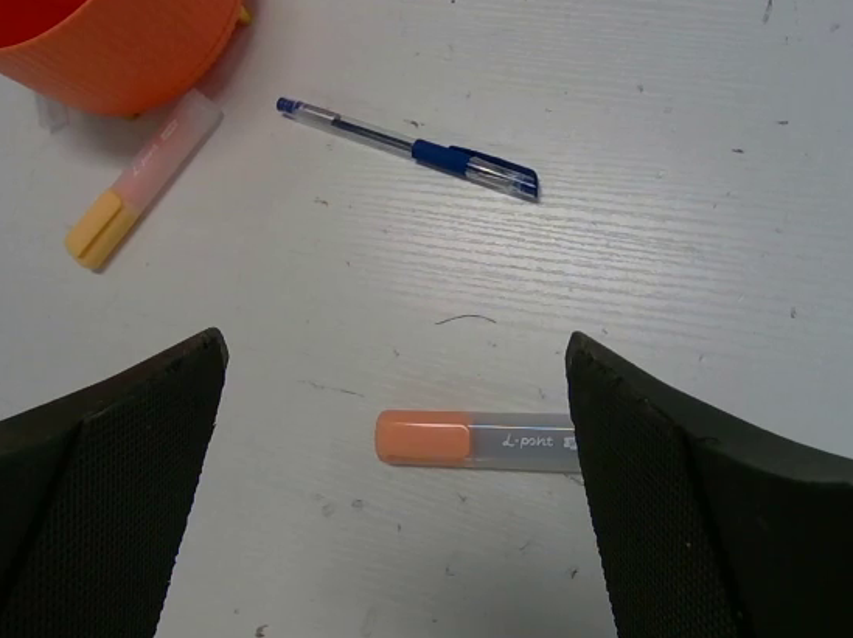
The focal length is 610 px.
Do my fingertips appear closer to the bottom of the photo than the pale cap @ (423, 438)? No.
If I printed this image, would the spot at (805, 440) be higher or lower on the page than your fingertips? The spot at (805, 440) is lower in the image.
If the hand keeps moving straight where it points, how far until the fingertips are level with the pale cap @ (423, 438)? I'd say 32 millimetres.
